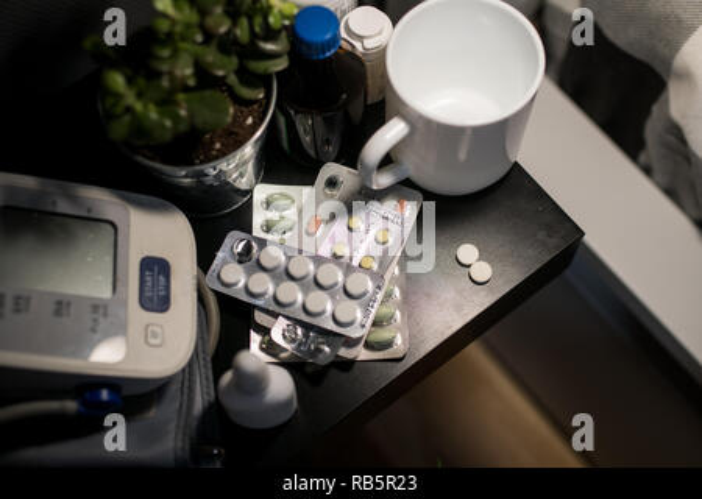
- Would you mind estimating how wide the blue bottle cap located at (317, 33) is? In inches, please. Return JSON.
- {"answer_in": 1}
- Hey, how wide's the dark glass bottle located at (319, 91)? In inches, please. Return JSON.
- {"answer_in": 2}
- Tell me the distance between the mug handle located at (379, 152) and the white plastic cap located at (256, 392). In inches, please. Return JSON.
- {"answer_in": 6}
